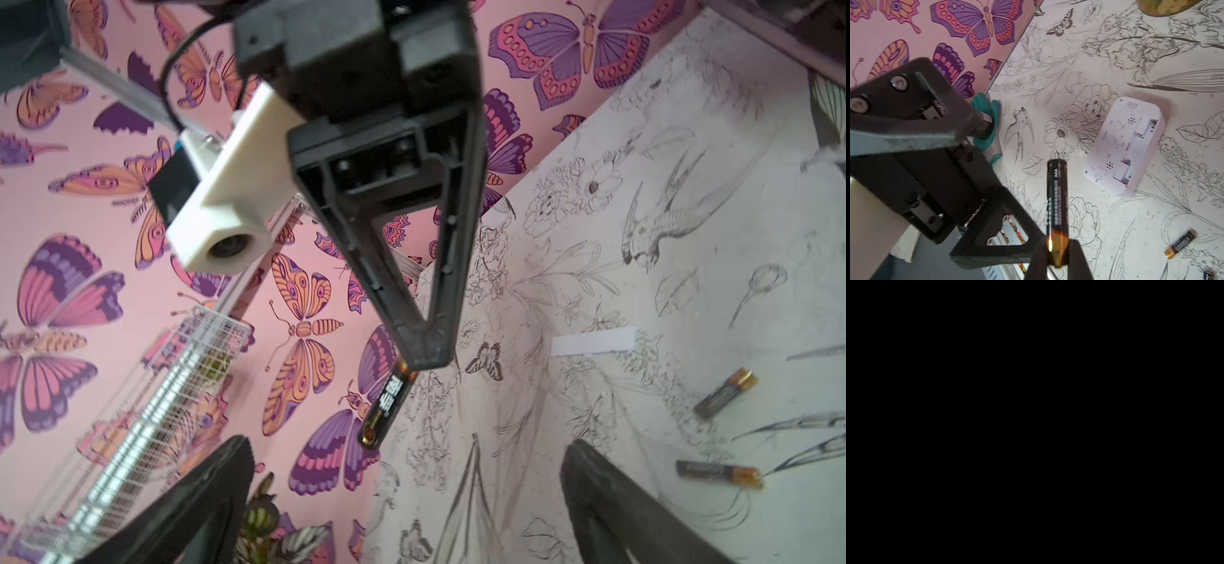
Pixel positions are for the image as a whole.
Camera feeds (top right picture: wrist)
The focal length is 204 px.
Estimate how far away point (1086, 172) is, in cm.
32.1
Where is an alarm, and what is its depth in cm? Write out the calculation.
Position in the image: (1123, 144)
Endpoints: (1103, 189), (1146, 101)
Apparent span = √((1146 − 1103)² + (189 − 101)²) = 98 px
True span ≈ 13.6 cm
Distance = focal length × true span ÷ apparent span = 204 × 13.6 ÷ 98 = 28.3 cm
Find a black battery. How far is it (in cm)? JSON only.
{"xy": [1056, 204], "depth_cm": 9.2}
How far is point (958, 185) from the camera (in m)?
0.167
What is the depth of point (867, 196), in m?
0.122
